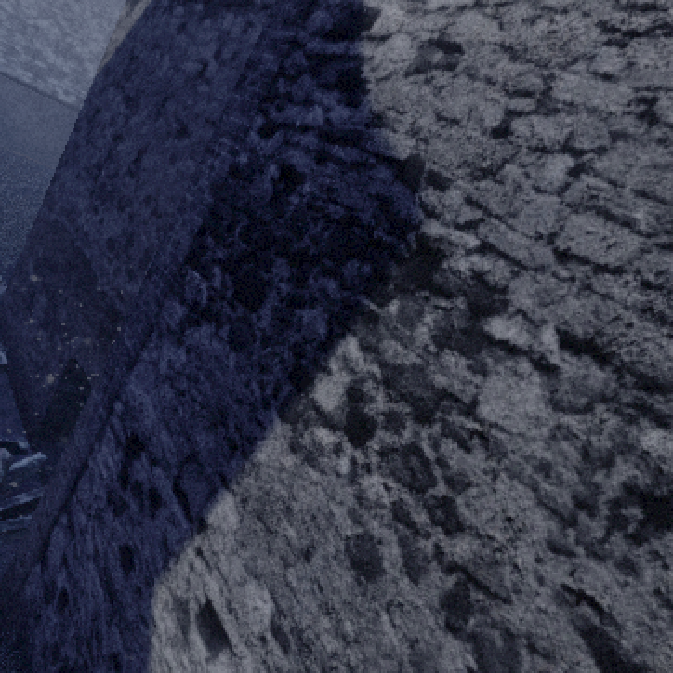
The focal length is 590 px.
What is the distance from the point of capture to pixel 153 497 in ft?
11.3

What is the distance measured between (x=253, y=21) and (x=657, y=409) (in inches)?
203

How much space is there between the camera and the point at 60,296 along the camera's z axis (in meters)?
7.54

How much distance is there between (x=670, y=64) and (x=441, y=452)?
145 cm

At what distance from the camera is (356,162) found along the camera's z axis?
292 cm

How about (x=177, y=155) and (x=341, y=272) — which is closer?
(x=341, y=272)

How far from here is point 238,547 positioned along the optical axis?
2.81m

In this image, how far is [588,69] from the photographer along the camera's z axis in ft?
7.07

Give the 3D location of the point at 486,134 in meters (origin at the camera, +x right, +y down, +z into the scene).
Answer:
(0.58, -0.79, 2.40)

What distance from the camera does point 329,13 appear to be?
134 inches

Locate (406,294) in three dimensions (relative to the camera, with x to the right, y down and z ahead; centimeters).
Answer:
(28, -17, 248)

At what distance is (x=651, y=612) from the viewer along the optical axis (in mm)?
1623

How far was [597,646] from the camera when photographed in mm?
1686

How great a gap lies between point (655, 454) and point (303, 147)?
231 centimetres

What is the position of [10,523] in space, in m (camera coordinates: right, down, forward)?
(-3.30, 1.88, 5.73)

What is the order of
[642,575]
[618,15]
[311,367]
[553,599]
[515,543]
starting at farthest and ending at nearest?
[311,367] → [618,15] → [515,543] → [553,599] → [642,575]

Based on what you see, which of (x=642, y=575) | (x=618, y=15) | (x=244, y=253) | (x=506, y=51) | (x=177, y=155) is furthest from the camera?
(x=177, y=155)

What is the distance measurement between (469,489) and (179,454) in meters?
1.90

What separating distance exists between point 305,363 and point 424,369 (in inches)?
27.0

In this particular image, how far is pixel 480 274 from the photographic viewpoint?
2251mm

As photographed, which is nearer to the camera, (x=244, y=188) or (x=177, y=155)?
(x=244, y=188)

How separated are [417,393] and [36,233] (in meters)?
8.57

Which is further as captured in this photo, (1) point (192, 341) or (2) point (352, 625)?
(1) point (192, 341)
